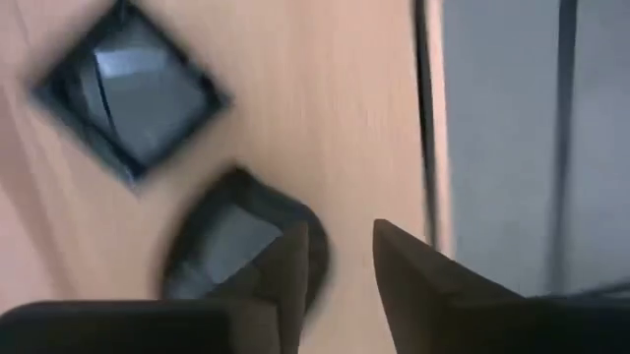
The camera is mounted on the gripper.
1. For a student exercise: find the displacement, in the gripper frame, from the fingertips to the rounded black plate located at x=231, y=245.
Along the gripper's own axes, the rounded black plate located at x=231, y=245 is offset from the fingertips by 2.3 in left, 1.8 in down and 2.5 in forward.
